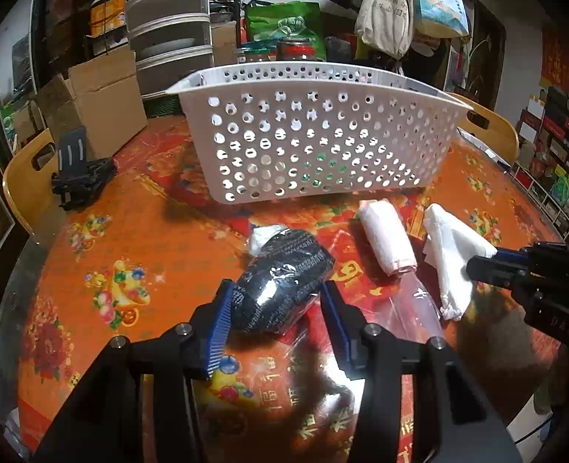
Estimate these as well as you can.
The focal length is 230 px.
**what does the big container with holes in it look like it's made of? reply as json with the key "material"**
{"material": "plastic"}

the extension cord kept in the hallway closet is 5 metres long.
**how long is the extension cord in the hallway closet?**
the extension cord is 5 metres long.

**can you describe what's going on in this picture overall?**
a black gripper is reaching over a table with a colourful patterned cover, with a dark shiny bundle just in front of its fingers. a big white container full of holes sits further back, with a few small whitish items in front of it. chairs, a cardboard box and other household clutter fill the background.

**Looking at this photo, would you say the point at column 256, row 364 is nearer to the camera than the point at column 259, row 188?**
yes

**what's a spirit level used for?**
it's used to check whether a surface is perfectly horizontal or vertical.

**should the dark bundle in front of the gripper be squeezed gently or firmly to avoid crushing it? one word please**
gently

